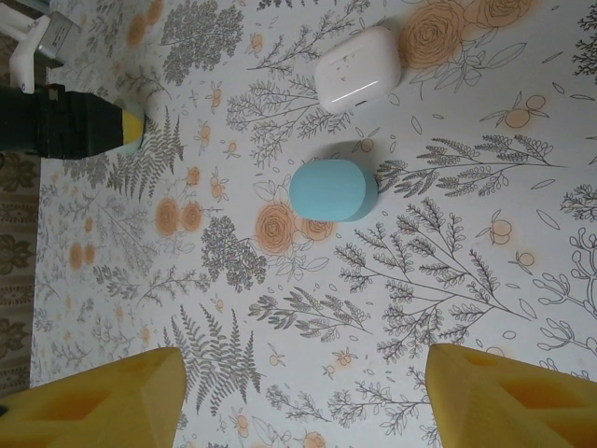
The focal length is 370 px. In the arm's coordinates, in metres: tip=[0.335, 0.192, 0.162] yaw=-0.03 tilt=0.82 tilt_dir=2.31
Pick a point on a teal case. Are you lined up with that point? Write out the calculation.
Teal case: at (333, 189)
Spot straight below the gripper: (454, 306)
Offset right in the image: about -0.062 m
Offset up in the image: about 0.073 m
Image right, in the arm's axes = (cos(yaw), sin(yaw)) = (cos(-0.03), sin(-0.03)) = (1.000, -0.030)
Image up, in the arm's axes = (-sin(yaw), cos(yaw)) = (0.030, 1.000)
Move = offset right * image right + offset up * image up = -0.062 * (1.000, -0.030) + 0.073 * (0.030, 1.000) = (-0.060, 0.075) m
Target = tip + move = (0.335, 0.192) + (-0.060, 0.075) = (0.275, 0.267) m
Distance to move = sqrt((-0.060)^2 + 0.075^2) = 0.096 m
Lined up (within 0.02 m)? 0.096 >= 0.02, so no
